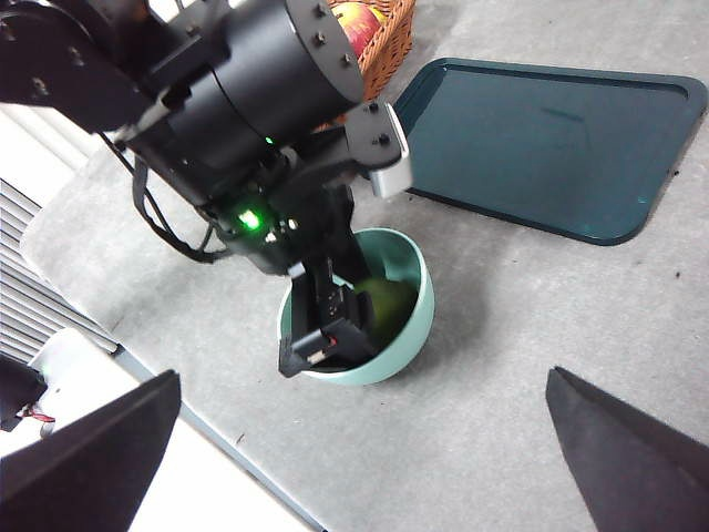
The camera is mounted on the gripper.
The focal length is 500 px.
<question>Between the dark green tray near column 554, row 137 and the spot at column 121, row 399, how far is it? Report lengths in centimetres. No need to be exact.</question>
<answer>40 cm</answer>
<question>Checking: how far is the grey table near column 532, row 367 from my camera right now? Report lengths in centimetres. No need to be exact.</question>
<answer>33 cm</answer>
<question>Is the distance from the camera to the dark green tray near column 554, row 137 smaller than the distance from the camera to the spot at column 155, row 334? (Y/N)</question>
<answer>Y</answer>
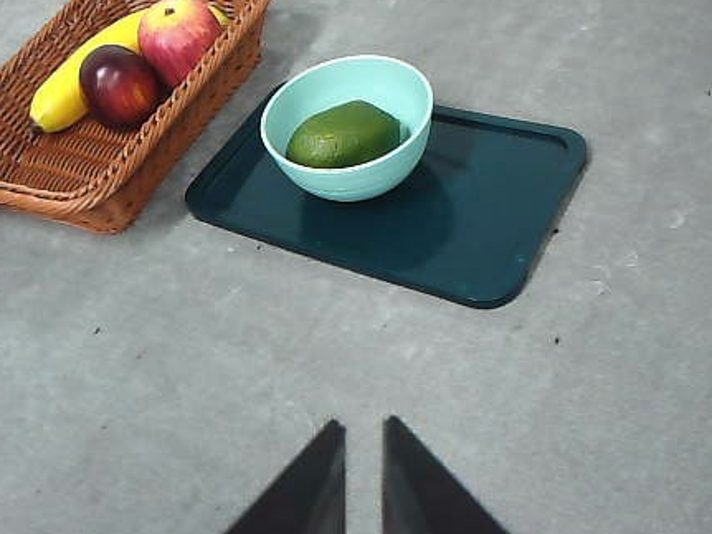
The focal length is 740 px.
<question>Between the dark rectangular tray near column 478, row 210 and the glossy teal ceramic bowl near column 351, row 184, how far is it? Report lengths in centimetres. No need to be exact.</question>
<answer>9 cm</answer>
<question>Checking: how far is the spot at column 570, row 500 from my camera right now? Report lengths in centimetres. No need to be exact.</question>
<answer>37 cm</answer>
<question>Is the distance from the camera to the dark rectangular tray near column 478, row 210 smaller than the distance from the camera to the spot at column 2, row 232? (Y/N)</question>
<answer>Y</answer>
